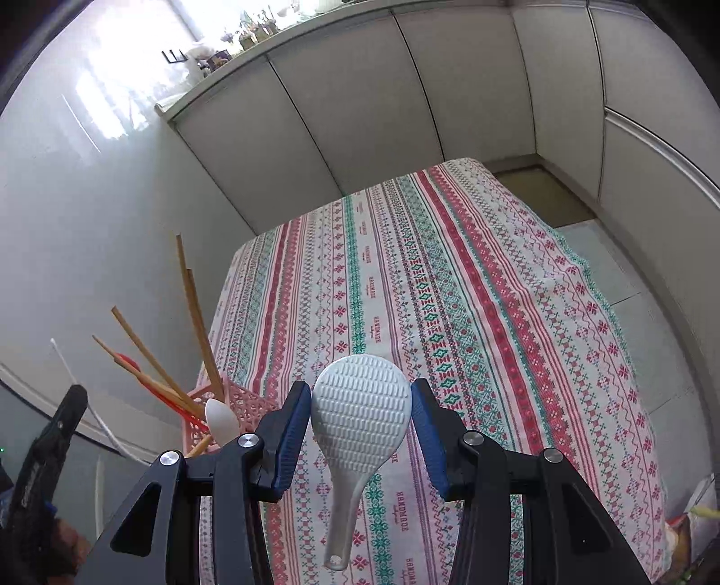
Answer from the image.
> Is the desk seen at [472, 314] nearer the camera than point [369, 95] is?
yes
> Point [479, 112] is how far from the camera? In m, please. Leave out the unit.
0.706
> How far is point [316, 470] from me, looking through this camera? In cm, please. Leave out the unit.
26.6
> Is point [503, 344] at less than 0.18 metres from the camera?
no
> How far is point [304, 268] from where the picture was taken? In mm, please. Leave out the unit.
470
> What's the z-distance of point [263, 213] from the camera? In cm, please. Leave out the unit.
100.0
